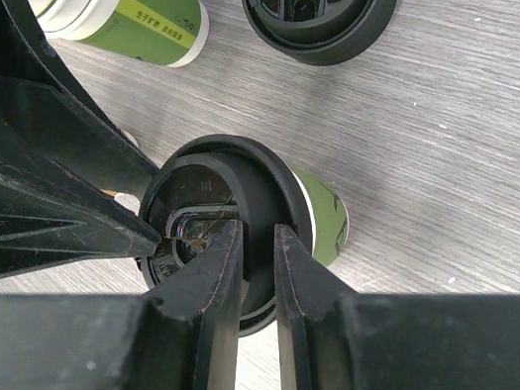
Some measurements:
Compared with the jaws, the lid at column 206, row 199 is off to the left.
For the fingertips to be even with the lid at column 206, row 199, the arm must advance 1.6cm.
